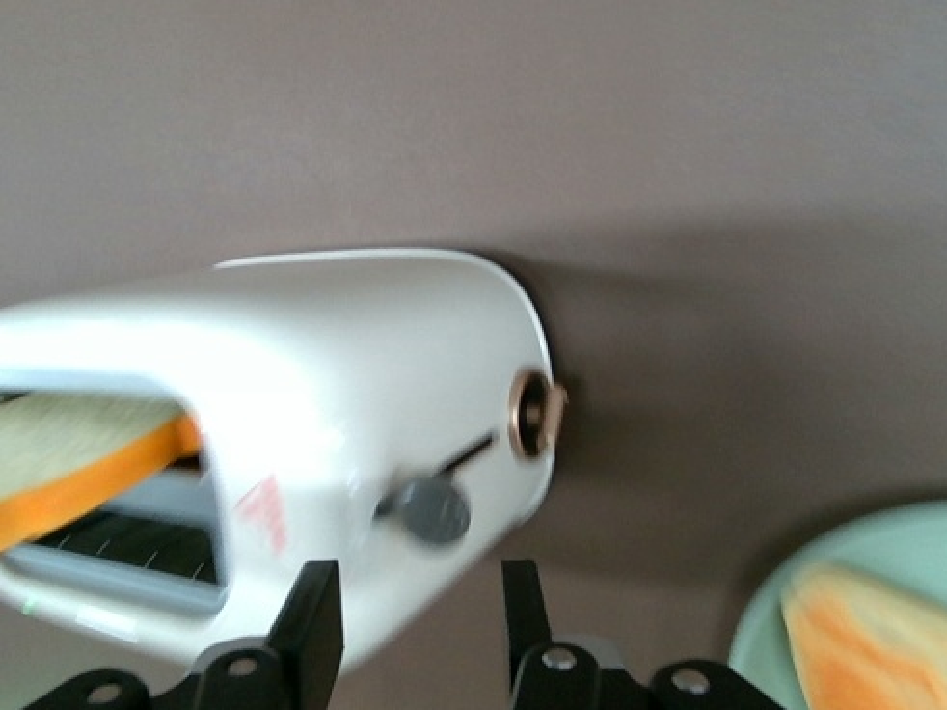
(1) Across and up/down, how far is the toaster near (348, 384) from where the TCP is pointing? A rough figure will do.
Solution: 1 inch to the left, 1 inch up.
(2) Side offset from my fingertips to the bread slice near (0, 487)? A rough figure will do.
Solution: 5 inches to the left.
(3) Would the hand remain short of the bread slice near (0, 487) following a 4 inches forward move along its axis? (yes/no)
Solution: No.
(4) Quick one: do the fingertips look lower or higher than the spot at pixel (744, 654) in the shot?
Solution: In the shot, the fingertips appear higher than the spot at pixel (744, 654).
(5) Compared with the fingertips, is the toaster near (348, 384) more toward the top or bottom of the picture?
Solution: The toaster near (348, 384) is closer to the top edge than the fingertips.
